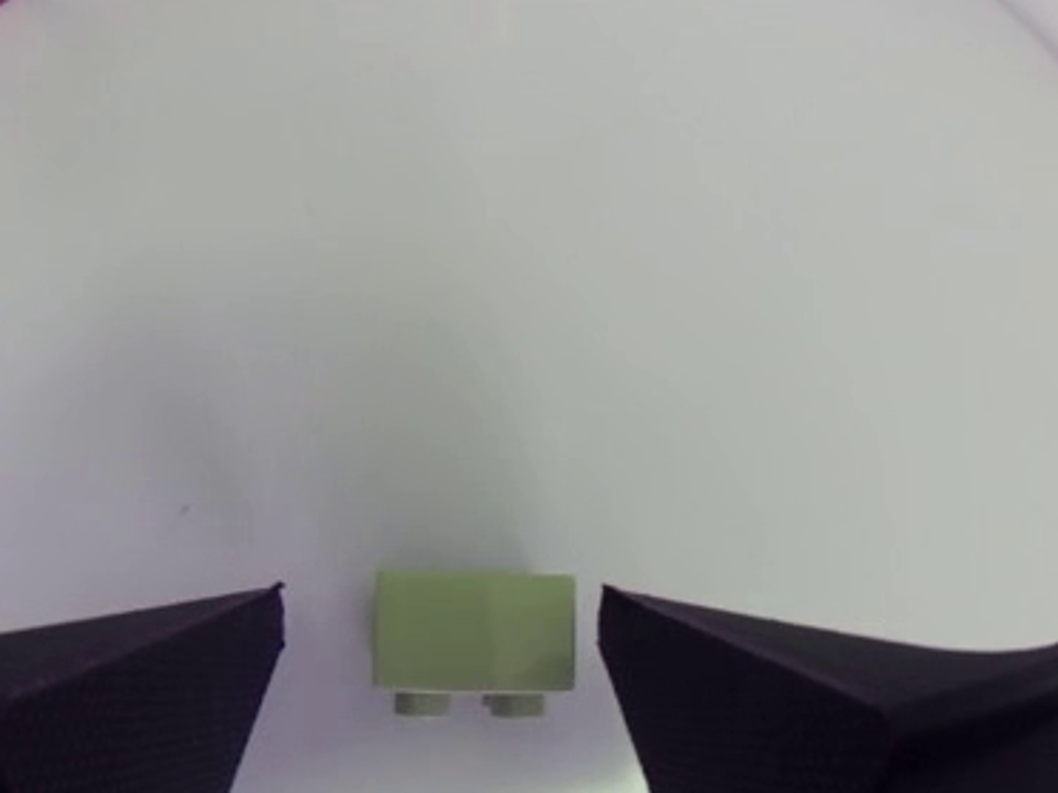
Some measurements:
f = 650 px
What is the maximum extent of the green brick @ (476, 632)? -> around 3.2cm
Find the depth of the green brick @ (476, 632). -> around 9.7cm
